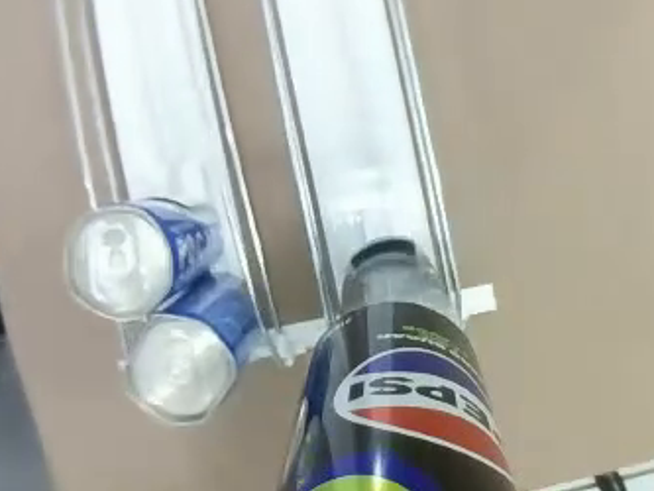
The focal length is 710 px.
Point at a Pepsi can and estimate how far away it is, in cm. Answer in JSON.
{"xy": [134, 252], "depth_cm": 30.5}
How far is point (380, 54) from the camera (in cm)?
41.9
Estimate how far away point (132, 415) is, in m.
0.466
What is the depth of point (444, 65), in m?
0.427
